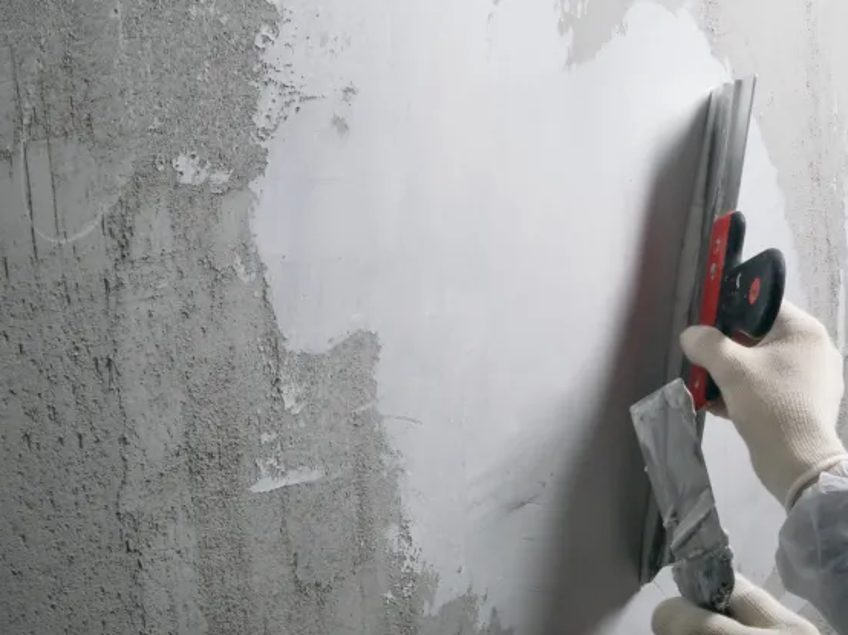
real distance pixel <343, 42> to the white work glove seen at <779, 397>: 425 millimeters.
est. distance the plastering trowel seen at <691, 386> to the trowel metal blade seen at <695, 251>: 130 millimeters.
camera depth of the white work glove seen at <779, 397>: 799 millimeters.
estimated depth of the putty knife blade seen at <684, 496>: 856 millimeters.
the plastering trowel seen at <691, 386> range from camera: 894 millimeters.
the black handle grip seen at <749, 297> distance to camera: 812 millimeters.
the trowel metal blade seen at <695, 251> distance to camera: 946 millimeters.
